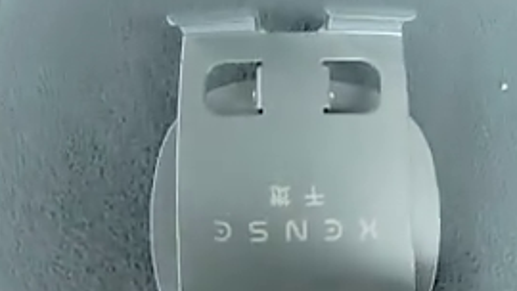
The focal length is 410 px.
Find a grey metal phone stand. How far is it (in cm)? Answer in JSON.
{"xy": [295, 205], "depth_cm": 9.6}
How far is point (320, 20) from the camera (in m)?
0.117
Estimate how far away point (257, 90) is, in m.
0.099
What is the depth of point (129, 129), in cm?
11.3
